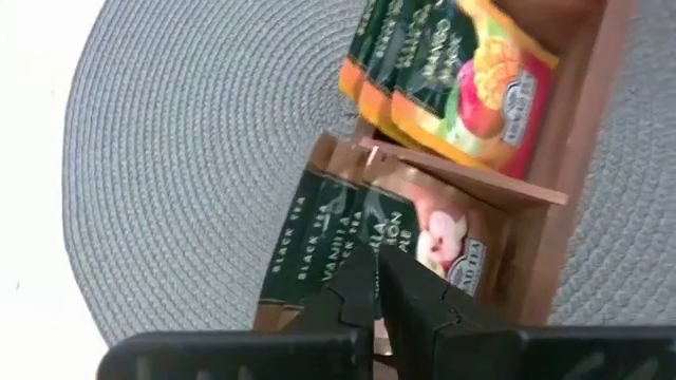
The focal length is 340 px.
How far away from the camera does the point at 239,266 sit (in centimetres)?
17.0

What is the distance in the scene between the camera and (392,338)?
0.290ft

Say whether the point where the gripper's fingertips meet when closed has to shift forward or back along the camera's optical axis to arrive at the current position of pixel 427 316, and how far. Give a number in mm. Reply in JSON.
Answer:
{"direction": "back", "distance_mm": 47}

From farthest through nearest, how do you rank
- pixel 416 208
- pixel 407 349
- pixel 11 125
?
pixel 11 125 > pixel 416 208 > pixel 407 349

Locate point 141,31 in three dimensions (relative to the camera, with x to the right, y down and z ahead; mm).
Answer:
(-121, -99, 205)

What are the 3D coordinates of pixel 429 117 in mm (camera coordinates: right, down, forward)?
(30, -26, 117)

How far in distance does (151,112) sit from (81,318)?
0.389ft

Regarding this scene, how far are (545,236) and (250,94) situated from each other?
0.501 ft

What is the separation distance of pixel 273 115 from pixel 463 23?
101 mm

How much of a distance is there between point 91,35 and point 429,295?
0.26 metres

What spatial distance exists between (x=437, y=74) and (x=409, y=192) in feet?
0.14

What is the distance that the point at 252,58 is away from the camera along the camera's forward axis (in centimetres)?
18.8

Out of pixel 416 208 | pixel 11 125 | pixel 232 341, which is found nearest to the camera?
pixel 232 341

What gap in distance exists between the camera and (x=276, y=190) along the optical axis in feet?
0.57

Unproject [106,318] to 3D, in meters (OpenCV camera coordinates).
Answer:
(-0.124, 0.066, 0.178)

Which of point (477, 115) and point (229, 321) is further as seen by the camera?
point (229, 321)

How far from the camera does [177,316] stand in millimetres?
172

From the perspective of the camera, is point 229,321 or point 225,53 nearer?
point 229,321

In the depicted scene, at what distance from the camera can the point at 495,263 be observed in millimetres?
118

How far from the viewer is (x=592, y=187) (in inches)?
5.76

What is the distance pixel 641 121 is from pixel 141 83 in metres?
0.26

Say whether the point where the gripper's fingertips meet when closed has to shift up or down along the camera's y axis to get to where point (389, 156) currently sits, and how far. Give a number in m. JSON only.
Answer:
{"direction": "up", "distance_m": 0.031}

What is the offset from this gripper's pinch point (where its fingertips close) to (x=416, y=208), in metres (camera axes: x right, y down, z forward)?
(0.015, -0.014, 0.004)

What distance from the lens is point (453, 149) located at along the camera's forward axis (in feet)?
0.39

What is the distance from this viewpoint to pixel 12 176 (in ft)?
0.68

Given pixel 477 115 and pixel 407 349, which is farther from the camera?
pixel 477 115

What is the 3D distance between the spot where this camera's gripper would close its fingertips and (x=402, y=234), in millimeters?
12
